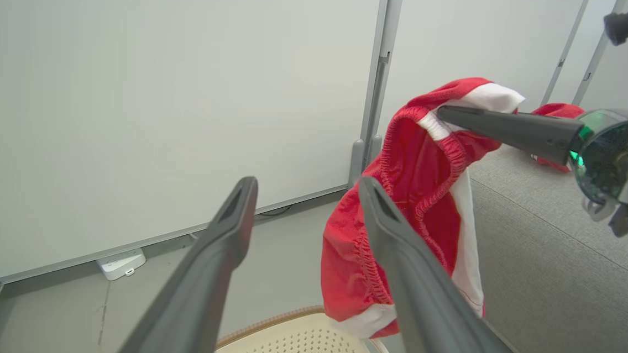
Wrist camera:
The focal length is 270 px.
What is the direct line distance between the spot at (507, 287) and the cream basket near (295, 344)? Round it.
Around 0.36 m.
Checking: how far is the grey seat near (560, 267) from my camera right now? Round it.
Looks like 0.36 m.
Can you tell how far the cream basket near (295, 344) is from the camera? Round it.
That's 0.47 m.
Please tell me the depth of the spot at (586, 104) as seen from the camera. Round it.
Maybe 1.18 m.
Let me know the depth of the spot at (151, 347). Round it.
It's roughly 0.05 m from the lens.
Looking at this photo, what's the depth of the spot at (71, 171)? Round it.
Approximately 0.52 m.
Find which of the spot at (220, 101) and the spot at (507, 287) lies farther from the camera.
The spot at (220, 101) lies farther out.
